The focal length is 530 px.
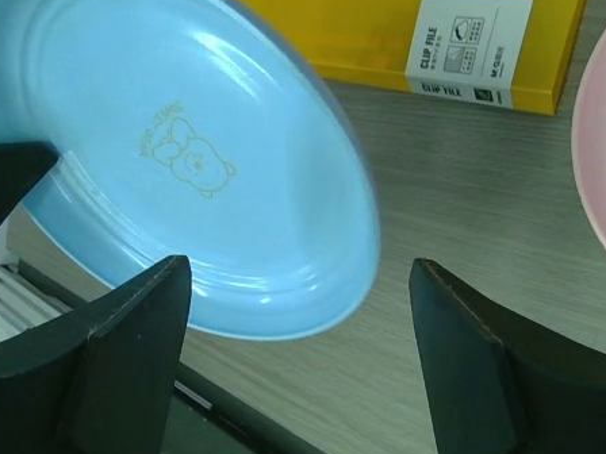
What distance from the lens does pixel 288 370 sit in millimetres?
443

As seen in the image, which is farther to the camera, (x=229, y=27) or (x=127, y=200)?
(x=127, y=200)

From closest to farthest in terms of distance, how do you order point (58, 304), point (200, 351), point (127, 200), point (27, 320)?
point (127, 200) → point (200, 351) → point (58, 304) → point (27, 320)

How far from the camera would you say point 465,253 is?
342 mm

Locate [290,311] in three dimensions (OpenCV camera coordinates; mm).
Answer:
(-6, 40, 255)

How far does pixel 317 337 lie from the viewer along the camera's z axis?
42.3 centimetres

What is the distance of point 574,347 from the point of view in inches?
3.36

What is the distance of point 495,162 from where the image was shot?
325 mm

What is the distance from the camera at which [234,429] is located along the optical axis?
1.623 ft

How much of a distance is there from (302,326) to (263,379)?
0.231 meters

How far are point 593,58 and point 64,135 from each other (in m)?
0.261

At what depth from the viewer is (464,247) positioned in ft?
1.120

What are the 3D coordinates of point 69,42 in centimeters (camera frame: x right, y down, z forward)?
(-9.7, -7.7, 21.6)

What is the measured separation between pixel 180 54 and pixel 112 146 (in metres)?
0.075

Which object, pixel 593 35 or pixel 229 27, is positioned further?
pixel 593 35

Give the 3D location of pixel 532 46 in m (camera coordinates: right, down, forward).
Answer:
(0.129, -0.102, 0.291)

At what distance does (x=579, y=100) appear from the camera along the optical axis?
0.256 meters

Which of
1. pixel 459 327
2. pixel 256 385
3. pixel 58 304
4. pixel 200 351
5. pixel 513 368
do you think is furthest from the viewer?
pixel 58 304

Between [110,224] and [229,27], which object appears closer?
[229,27]

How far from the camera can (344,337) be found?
405mm

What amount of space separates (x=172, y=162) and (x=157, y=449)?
0.489ft

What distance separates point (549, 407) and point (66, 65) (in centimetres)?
22.8

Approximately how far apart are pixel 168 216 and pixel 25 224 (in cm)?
57.8
